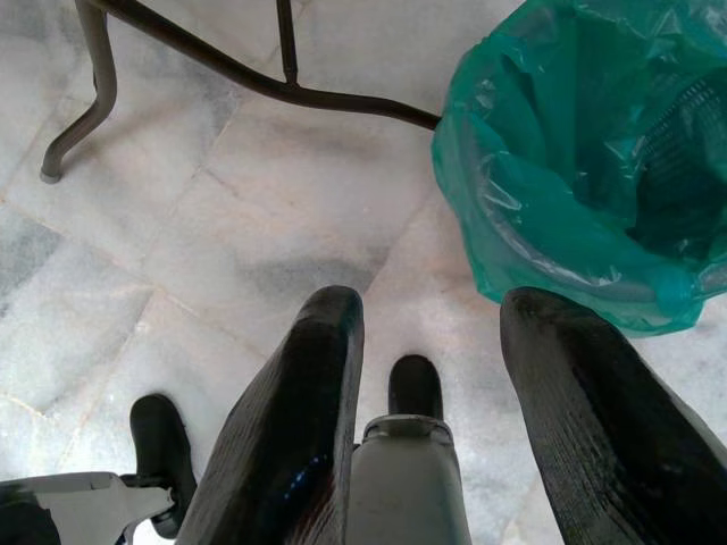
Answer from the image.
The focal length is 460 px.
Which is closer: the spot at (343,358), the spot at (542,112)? spot at (343,358)
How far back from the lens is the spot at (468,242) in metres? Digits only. 0.428
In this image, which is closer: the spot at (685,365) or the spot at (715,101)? spot at (715,101)
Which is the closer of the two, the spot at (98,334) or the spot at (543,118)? spot at (543,118)
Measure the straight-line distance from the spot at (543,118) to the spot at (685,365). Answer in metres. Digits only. 0.413
